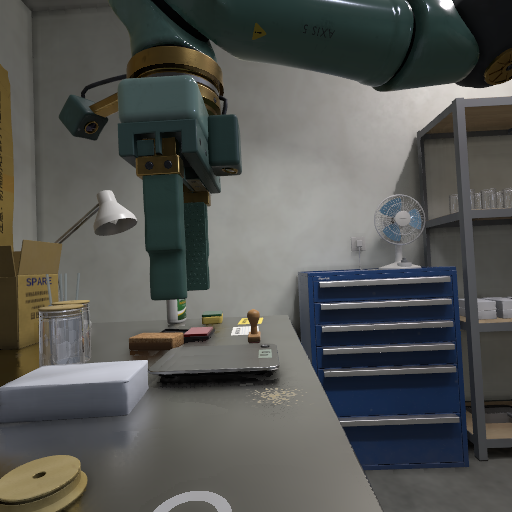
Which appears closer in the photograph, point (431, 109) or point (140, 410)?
point (140, 410)

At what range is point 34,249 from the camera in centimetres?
90.7

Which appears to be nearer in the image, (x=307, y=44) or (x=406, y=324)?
(x=307, y=44)

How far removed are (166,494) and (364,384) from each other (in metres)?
1.455

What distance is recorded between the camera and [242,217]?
81.52 inches

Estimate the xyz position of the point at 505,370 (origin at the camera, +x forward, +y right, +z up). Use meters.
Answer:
(2.006, 1.463, -0.671)

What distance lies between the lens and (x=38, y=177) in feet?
6.915

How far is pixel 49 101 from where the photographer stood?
6.960 ft

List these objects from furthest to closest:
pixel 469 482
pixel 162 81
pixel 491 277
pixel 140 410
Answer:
1. pixel 491 277
2. pixel 469 482
3. pixel 140 410
4. pixel 162 81

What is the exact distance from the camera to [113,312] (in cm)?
207.1

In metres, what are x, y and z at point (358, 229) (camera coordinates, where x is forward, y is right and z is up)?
(2.052, 0.615, 0.159)

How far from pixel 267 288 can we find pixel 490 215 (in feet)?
3.902

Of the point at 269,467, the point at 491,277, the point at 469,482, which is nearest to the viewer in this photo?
the point at 269,467

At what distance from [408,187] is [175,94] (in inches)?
83.21

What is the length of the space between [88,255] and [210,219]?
2.547 ft

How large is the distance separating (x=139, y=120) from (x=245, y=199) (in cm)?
189.2

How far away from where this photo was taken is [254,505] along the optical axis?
10.13 inches

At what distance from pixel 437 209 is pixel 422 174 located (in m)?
0.232

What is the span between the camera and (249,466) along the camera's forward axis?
12.13 inches

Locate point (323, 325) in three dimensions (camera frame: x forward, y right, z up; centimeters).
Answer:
(156.7, 30.9, -31.8)

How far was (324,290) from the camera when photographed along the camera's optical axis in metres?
1.574

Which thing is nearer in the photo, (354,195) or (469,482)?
(469,482)

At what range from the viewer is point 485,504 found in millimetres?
1299
